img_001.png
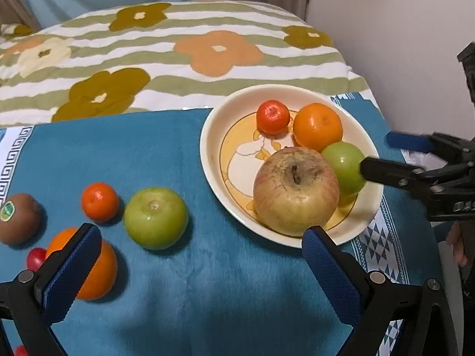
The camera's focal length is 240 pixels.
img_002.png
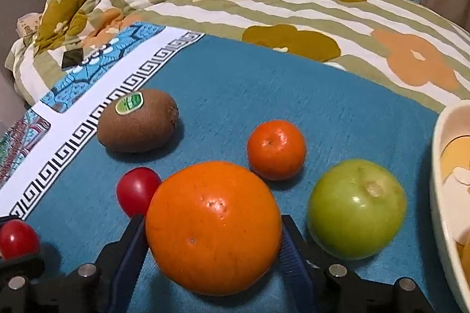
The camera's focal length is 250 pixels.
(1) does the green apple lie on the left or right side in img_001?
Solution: Left.
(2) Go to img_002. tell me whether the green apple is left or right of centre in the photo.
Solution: Right.
